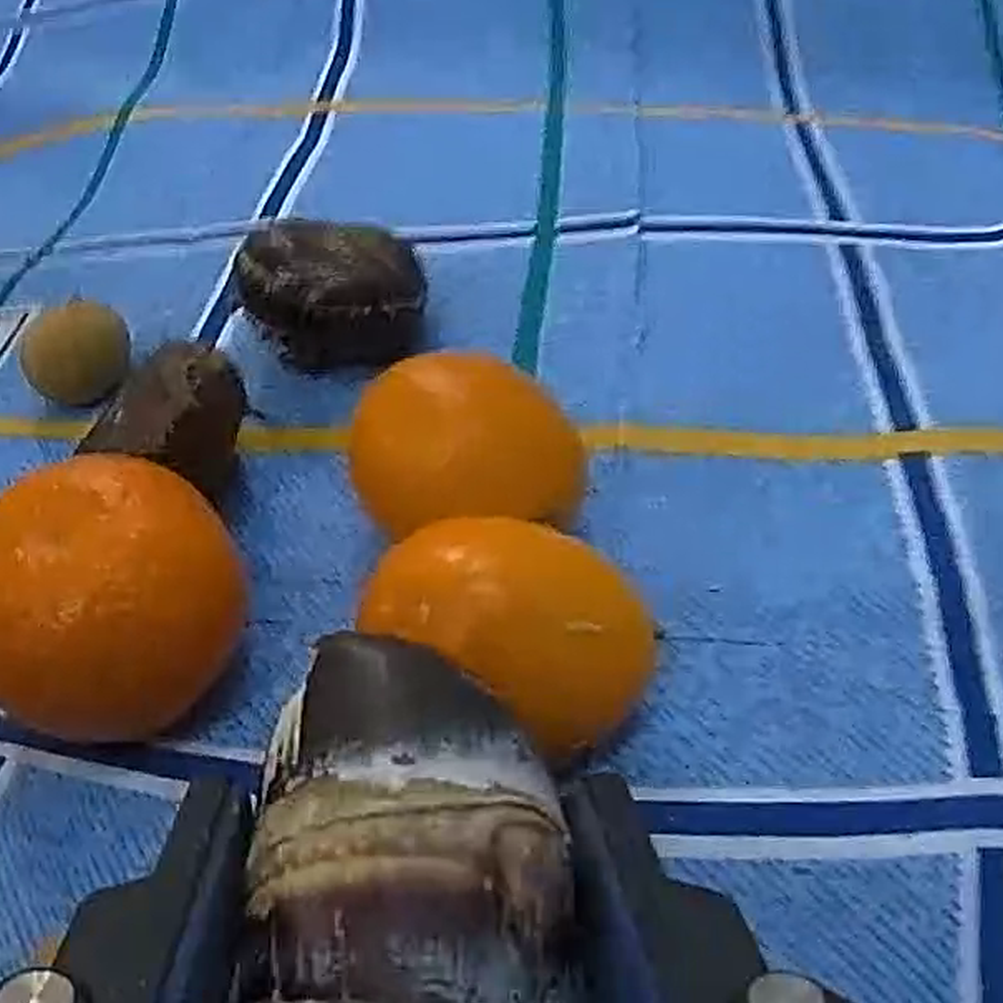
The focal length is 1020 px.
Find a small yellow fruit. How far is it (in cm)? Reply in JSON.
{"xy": [78, 345], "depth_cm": 22.2}
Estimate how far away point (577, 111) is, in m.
0.294
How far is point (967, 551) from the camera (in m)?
0.151
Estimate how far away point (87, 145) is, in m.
0.336
